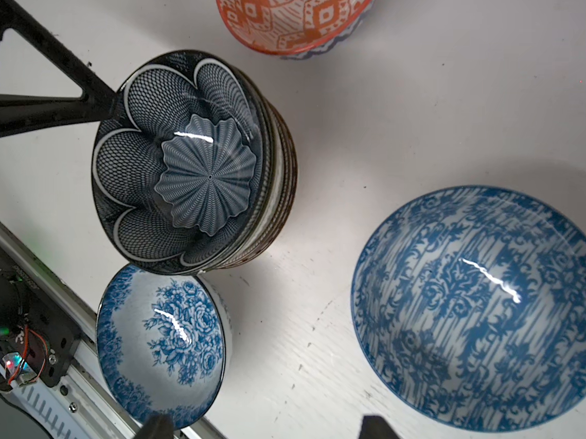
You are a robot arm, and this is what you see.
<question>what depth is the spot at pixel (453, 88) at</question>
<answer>9.7 inches</answer>
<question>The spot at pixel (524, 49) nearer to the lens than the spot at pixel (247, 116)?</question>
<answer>no</answer>
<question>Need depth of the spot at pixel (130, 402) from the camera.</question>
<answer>9.8 inches</answer>
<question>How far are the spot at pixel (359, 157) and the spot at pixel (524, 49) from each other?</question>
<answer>4.4 inches</answer>
